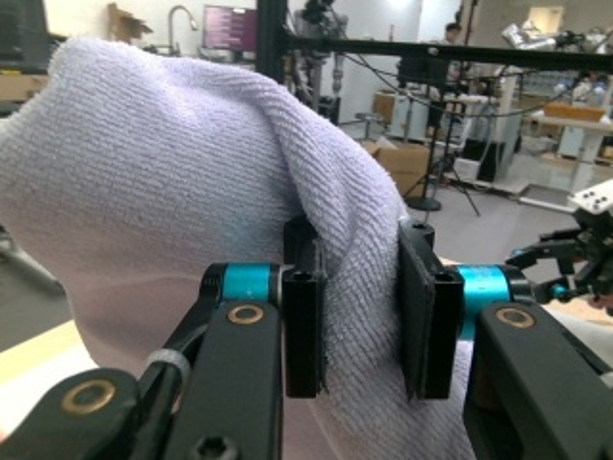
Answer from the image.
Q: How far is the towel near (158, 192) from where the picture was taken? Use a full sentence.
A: The scene depth at the towel near (158, 192) is 9.5 cm.
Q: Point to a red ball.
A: The camera can't see the red ball from here.
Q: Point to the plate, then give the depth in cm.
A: I don't see the plate anywhere in the frame.
